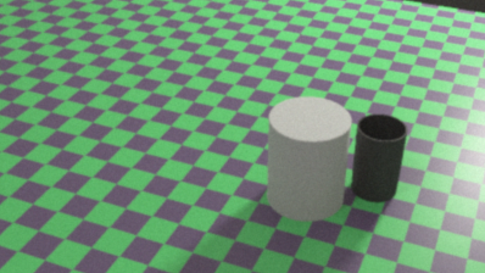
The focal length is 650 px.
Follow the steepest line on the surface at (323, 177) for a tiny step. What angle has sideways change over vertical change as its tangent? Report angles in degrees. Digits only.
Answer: 0
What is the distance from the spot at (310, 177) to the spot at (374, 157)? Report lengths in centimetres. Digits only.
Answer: 4.6
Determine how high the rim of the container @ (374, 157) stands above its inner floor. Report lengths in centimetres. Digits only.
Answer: 4.1
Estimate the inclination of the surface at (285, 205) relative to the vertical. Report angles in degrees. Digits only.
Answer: 0
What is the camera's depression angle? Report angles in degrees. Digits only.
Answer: 35
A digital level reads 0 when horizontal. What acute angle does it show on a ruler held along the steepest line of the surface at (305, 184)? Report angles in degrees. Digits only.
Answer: 90
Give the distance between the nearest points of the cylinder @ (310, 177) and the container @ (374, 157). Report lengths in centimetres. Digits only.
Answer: 0.7
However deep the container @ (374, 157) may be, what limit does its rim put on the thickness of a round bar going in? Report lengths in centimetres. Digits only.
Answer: 3.0
